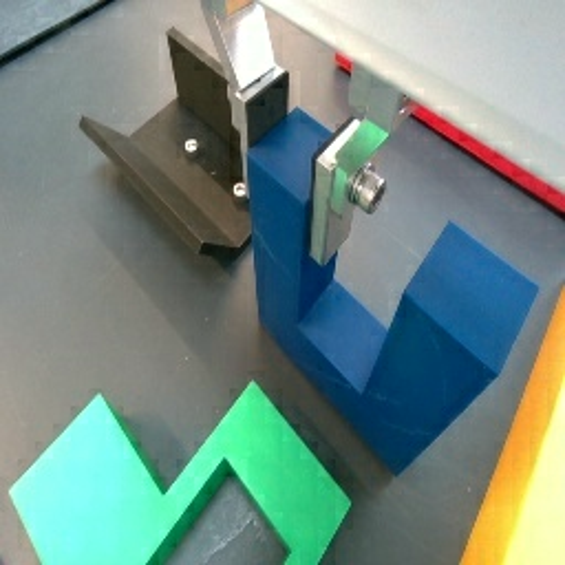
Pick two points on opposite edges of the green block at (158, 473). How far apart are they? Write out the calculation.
Physical size ≈ 13.3 cm
Endpoints: (25, 473), (327, 473)
Size in the image = 327 − 25 = 302 px
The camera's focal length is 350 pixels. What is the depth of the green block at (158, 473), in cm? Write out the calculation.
Depth = focal length × physical size ÷ size in the image = 350 × 13.3 ÷ 302 = 15.4 cm
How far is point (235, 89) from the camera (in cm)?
12.8
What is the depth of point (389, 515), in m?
0.17
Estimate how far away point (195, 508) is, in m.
0.16
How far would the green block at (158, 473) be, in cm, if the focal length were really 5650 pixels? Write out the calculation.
Depth = focal length × physical size ÷ size in the image = 5650 × 13.3 ÷ 302 = 248.8 cm
